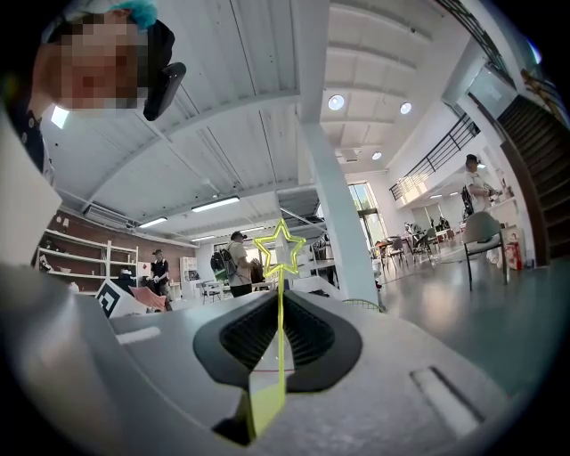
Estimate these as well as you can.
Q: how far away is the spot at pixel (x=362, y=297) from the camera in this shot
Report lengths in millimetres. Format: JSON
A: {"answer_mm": 857}
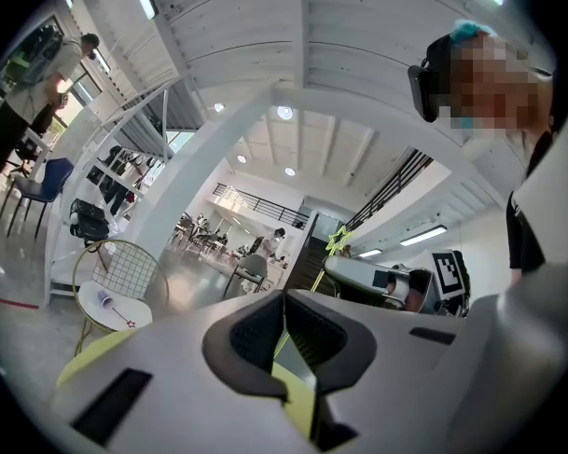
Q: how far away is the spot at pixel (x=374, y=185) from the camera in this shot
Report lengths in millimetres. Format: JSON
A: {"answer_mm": 5882}
